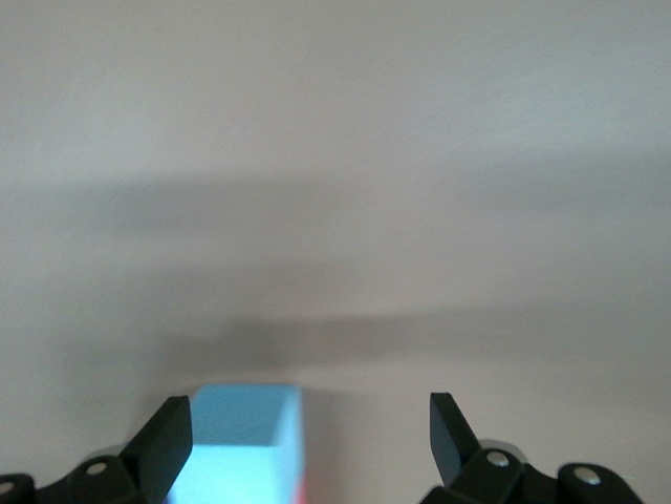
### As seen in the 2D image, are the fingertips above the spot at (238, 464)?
Yes.

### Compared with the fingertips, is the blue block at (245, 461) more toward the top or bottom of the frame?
Bottom.

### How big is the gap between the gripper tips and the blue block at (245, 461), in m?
0.05 meters.

